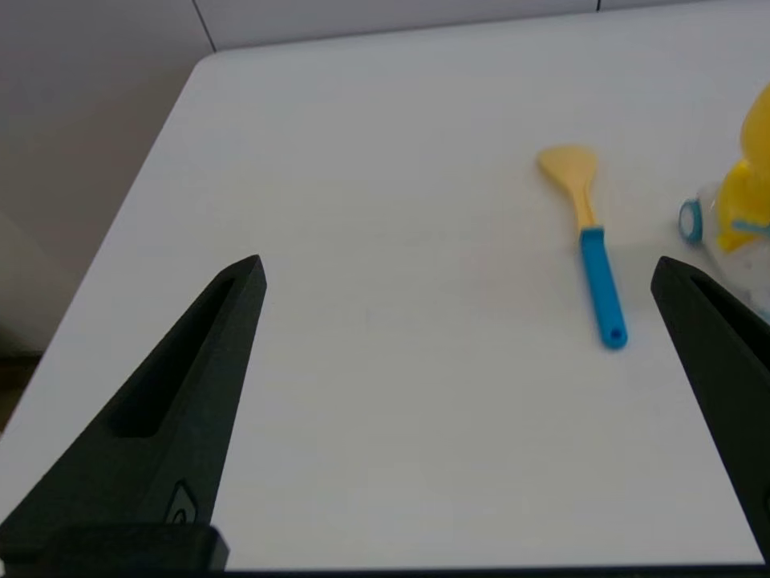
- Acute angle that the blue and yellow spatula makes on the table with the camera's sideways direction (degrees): 83
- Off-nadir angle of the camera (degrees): 39
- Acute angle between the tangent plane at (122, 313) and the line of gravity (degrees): 90
